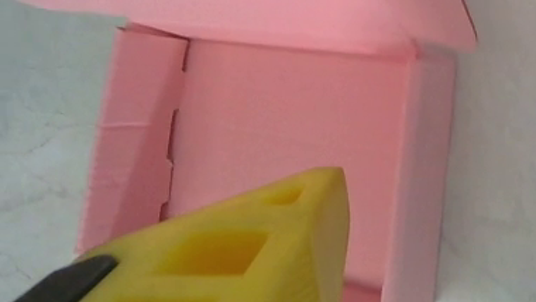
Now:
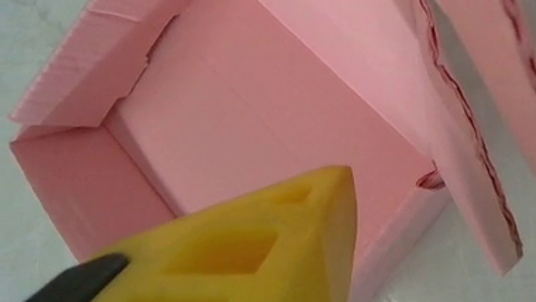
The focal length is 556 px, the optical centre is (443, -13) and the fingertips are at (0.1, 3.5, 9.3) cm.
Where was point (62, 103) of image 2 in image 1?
[117, 222]
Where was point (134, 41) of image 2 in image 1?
[152, 145]
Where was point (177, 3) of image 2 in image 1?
[171, 98]
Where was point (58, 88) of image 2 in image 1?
[107, 209]
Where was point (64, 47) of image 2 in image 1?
[95, 169]
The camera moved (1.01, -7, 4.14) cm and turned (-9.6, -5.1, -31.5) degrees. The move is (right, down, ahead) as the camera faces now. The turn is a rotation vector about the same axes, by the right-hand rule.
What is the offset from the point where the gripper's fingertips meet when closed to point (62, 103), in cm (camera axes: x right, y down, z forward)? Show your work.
Match in image 1: (117, 222)
Lens distortion: small
Without the rotation = (117, 222) rotated by (9.6, 5.1, 31.5) degrees = (142, -58)
Shift in y = -58 - 103 = -161 px
Pixels from centre = -58 - (-13) = -45 px
Depth = (focal length * move down - pixels from centre * move ahead) / shift = (556 * (-7) - (-45) * 4.14) / (-161) = (-3892 - (-186.3)) / (-161) = -3705.7 / (-161) = 23.0 cm
Right of the camera ~ -15.9 cm
Down from the camera ~ 4.9 cm
From the fingertips = (right, down, depth) - fingertips = (-15.9, 4.9, 23.0) - (0.1, 3.5, 9.3) = (-16.0, 1.4, 13.7) cm
Between the fingers? no
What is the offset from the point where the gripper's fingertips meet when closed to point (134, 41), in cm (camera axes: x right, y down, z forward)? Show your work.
Match in image 1: (152, 145)
Lens distortion: small
Without the rotation = (152, 145) rotated by (9.6, 5.1, 31.5) degrees = (200, -103)
Shift in y = -103 - 41 = -144 px
Pixels from centre = -103 - (-13) = -90 px
Depth = (focal length * move down - pixels from centre * move ahead) / shift = (556 * (-7) - (-90) * 4.14) / (-144) = (-3892 - (-372.6)) / (-144) = -3519.4 / (-144) = 24.4 cm
Right of the camera = (x - centre x) * depth / focal length = (134 - 443) * 24.4 / 556 = -13.6 cm
Down from the camera = (y - centre y) * depth / focal length = (41 - (-13)) * 24.4 / 556 = 2.4 cm
From the fingertips = (right, down, depth) - fingertips = (-13.6, 2.4, 24.4) - (0.1, 3.5, 9.3) = (-13.7, -1.1, 15.1) cm
Between the fingers? no
